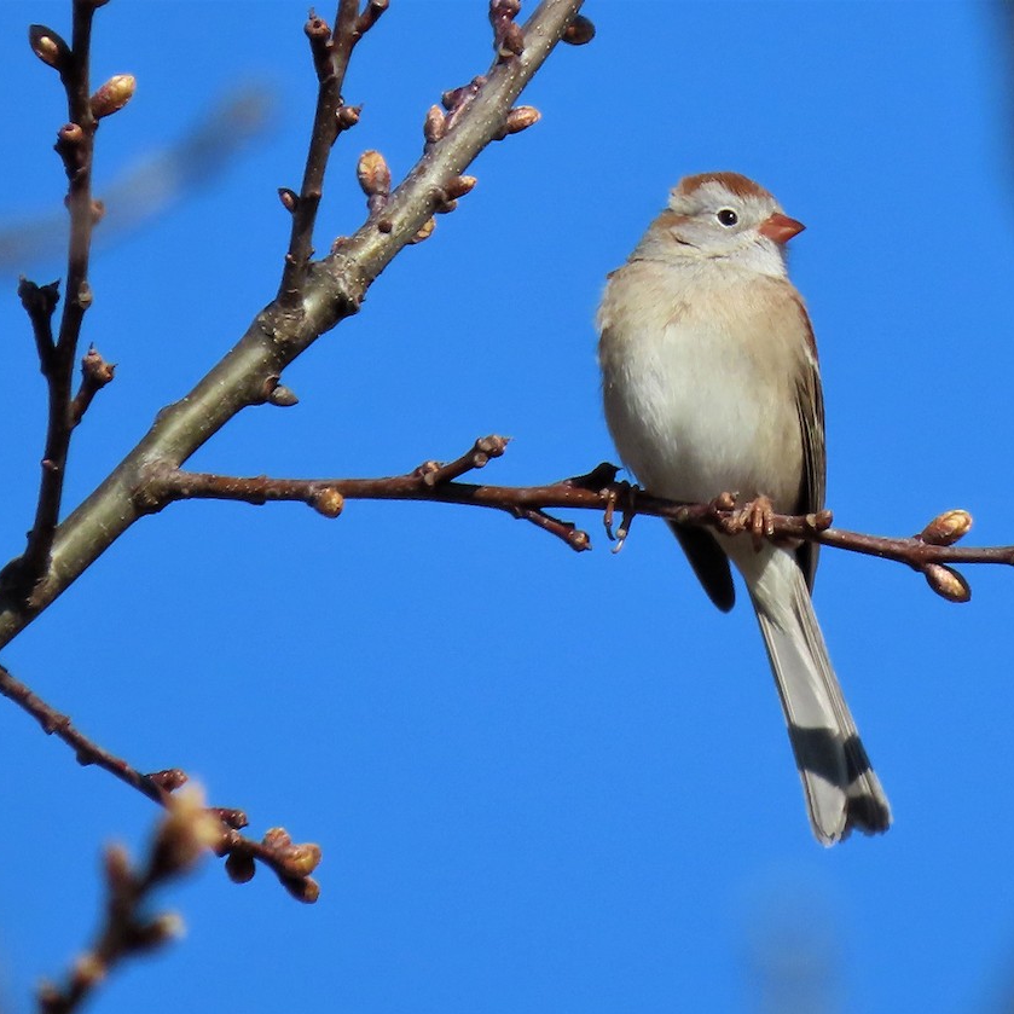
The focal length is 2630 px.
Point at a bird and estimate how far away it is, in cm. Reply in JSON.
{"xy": [735, 438], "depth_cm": 55.8}
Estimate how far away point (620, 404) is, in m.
0.560
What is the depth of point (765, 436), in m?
0.563
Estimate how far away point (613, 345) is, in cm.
56.3
